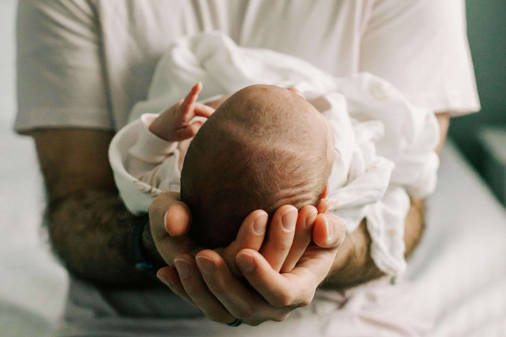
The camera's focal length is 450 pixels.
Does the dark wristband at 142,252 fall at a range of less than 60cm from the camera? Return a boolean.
true
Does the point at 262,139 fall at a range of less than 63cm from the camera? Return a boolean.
true
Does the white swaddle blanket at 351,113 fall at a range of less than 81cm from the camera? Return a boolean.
true
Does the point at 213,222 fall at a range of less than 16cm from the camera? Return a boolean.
false
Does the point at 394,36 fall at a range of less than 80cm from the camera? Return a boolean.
true
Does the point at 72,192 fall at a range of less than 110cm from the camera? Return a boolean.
true
